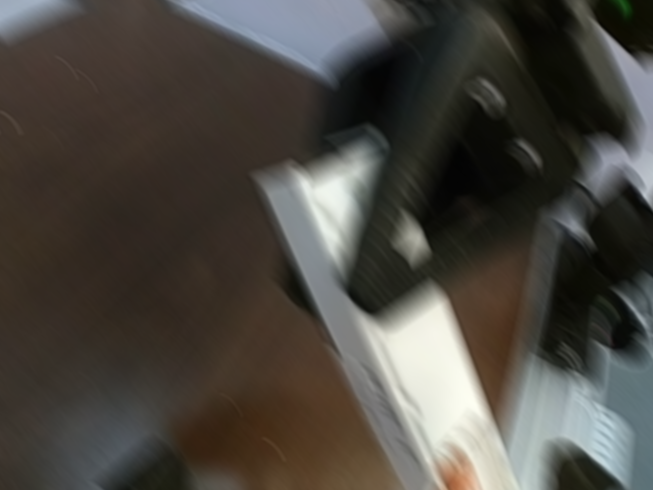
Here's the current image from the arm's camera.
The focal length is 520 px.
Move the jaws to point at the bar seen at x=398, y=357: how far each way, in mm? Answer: 8 right, 1 up
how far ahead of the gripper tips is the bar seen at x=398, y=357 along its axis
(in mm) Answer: 37
